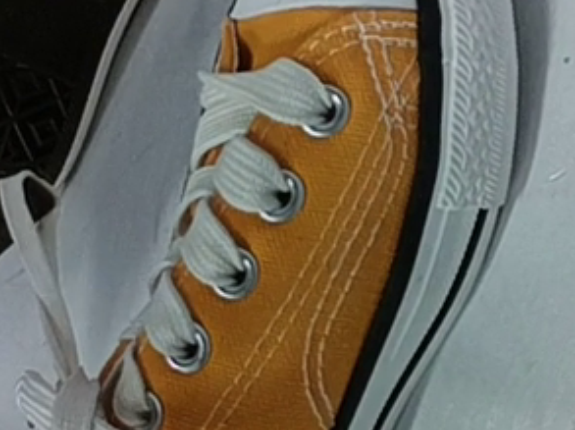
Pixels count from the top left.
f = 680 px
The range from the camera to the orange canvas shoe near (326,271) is 120mm.
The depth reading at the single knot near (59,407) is 124mm.
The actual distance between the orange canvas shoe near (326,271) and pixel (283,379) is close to 21mm.
